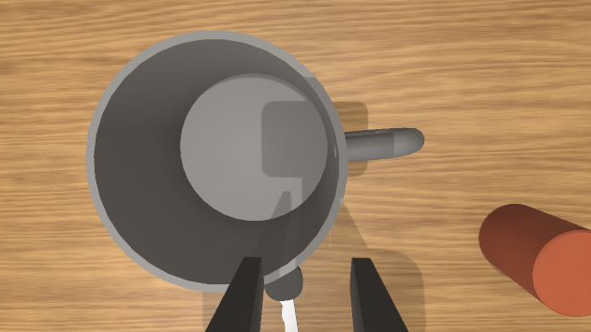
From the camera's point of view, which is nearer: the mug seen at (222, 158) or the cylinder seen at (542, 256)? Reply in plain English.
Weighing the mug seen at (222, 158) against the cylinder seen at (542, 256) for camera distance, the nearer is the cylinder.
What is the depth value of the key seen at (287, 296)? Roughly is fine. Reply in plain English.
Along the camera's viewing axis, the key seen at (287, 296) is 10in out.
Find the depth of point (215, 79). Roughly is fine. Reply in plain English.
From the lens, point (215, 79) is about 9in away.
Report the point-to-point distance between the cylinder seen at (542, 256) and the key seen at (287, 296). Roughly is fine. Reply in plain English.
Measured in 3D, the distance from the cylinder seen at (542, 256) to the key seen at (287, 296) is 5in.
